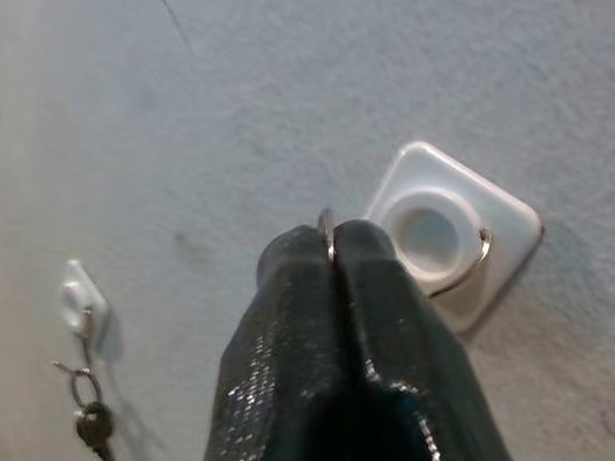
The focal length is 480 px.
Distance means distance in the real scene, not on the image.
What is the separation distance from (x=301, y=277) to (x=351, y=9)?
0.304ft

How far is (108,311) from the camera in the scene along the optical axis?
0.854 feet

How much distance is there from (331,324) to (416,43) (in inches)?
3.47

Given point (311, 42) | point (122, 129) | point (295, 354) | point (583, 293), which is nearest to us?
point (295, 354)

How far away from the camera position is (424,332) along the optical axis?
0.214 feet

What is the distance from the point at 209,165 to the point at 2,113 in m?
0.197

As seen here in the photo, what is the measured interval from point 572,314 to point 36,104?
0.281 metres

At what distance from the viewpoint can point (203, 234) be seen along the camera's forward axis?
0.195 m

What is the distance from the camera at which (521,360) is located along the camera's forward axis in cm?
12.2

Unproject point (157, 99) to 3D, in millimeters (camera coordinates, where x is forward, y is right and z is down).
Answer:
(196, -63, -55)

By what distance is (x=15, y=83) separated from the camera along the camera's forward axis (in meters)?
0.276

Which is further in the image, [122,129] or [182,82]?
[122,129]

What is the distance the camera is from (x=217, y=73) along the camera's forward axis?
173 mm

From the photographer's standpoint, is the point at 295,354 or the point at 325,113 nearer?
the point at 295,354

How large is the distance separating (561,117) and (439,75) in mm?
31

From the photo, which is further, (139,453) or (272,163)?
(139,453)

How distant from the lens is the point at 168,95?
0.192 m

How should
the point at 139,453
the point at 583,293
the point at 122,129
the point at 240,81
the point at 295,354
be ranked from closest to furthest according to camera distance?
the point at 295,354, the point at 583,293, the point at 240,81, the point at 122,129, the point at 139,453

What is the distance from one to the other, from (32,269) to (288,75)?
0.253 meters

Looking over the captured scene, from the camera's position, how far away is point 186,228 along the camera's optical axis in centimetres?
20.2

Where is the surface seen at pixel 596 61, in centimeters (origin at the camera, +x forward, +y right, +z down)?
(10.0, 6.1, -3.6)

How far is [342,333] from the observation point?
67 mm

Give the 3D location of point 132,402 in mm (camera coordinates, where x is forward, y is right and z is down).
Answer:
(263, -98, 96)
